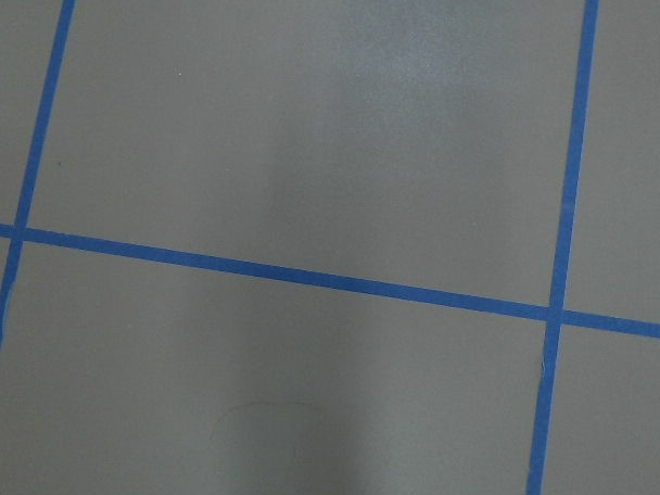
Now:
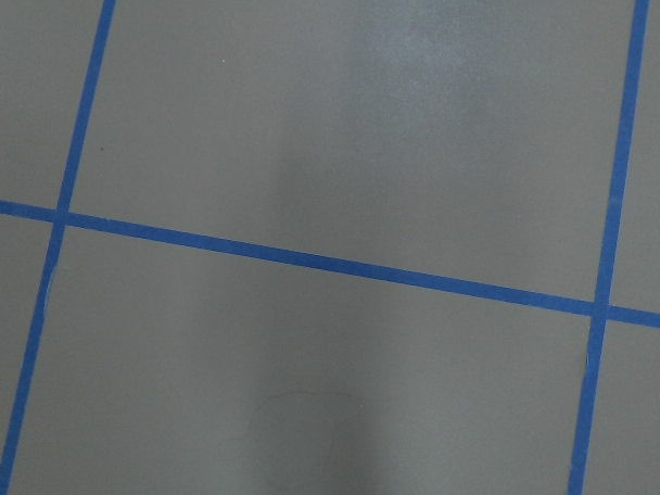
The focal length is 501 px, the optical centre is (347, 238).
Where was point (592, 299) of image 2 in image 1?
[547, 304]
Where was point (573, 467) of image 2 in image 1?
[531, 470]
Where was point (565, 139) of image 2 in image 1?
[518, 147]
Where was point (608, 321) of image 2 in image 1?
[562, 326]
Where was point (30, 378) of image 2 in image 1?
out of view
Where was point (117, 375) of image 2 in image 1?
[78, 390]
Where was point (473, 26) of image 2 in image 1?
[427, 37]
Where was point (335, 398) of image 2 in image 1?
[296, 409]
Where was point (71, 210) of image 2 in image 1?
[28, 225]
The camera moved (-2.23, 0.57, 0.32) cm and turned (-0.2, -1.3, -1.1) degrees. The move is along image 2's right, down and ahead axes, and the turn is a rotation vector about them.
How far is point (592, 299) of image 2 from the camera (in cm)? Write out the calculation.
In image 1: (547, 304)
Lens distortion: small
Corrected for the turn = (547, 304) rotated by (0.2, 1.3, 1.1) degrees = (559, 307)
Parallax in x = 559 - 592 = -33 px
Pixels from centre = 559 - 347 = 212 px
Depth = (focal length * move right - pixels from centre * move ahead) / parallax = (501 * (-2.23) - 212 * 0.32) / (-33) = (-1117.23 - 67.84) / (-33) = -1185.07 / (-33) = 35.9 cm
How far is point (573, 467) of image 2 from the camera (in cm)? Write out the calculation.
In image 1: (531, 470)
Lens distortion: small
Corrected for the turn = (531, 470) rotated by (0.2, 1.3, 1.1) degrees = (539, 473)
Parallax in x = 539 - 573 = -34 px
Pixels from centre = 539 - 347 = 192 px
Depth = (focal length * move right - pixels from centre * move ahead) / parallax = (501 * (-2.23) - 192 * 0.32) / (-34) = (-1117.23 - 61.44) / (-34) = -1178.67 / (-34) = 34.7 cm
